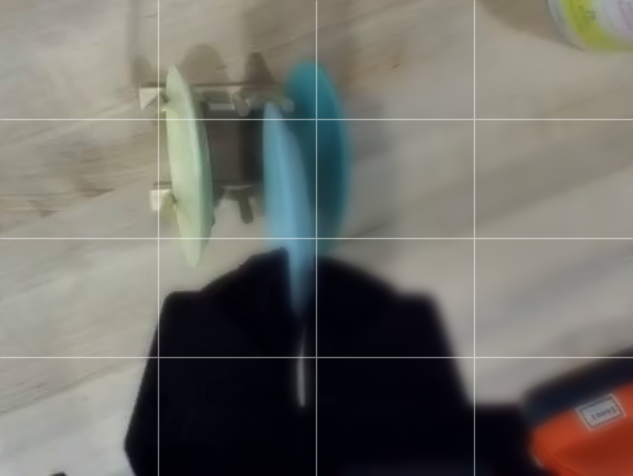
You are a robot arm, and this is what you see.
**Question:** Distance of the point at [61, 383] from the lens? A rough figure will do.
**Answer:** 38 cm

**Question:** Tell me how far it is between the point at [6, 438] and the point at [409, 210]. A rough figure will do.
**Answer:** 37 cm

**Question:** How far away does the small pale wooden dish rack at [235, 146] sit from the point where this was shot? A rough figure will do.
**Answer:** 34 cm

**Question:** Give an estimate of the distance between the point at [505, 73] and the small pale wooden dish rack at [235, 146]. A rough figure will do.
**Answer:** 21 cm

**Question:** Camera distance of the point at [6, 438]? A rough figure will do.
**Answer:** 38 cm

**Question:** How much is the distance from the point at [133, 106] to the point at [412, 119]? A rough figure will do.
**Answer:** 20 cm

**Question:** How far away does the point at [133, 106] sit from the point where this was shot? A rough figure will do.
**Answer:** 32 cm

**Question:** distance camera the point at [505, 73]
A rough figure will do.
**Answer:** 37 cm

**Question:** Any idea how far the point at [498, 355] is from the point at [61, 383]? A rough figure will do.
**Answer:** 38 cm

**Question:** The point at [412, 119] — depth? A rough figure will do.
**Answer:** 36 cm

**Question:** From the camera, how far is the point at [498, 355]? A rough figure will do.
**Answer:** 46 cm

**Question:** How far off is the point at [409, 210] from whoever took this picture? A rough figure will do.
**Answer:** 39 cm

